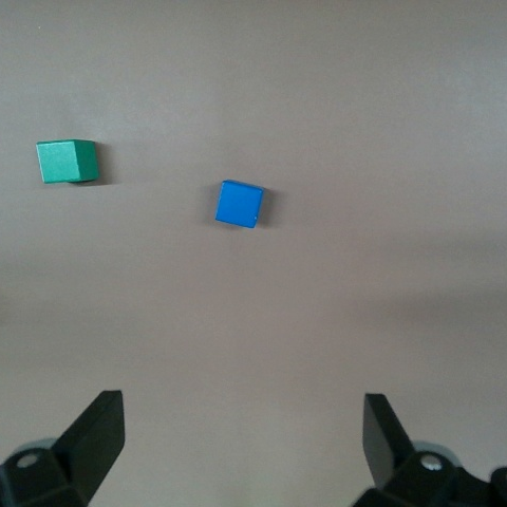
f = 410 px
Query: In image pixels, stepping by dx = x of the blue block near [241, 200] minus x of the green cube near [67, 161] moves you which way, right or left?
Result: right
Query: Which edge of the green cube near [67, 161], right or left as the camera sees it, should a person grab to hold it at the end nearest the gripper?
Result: right
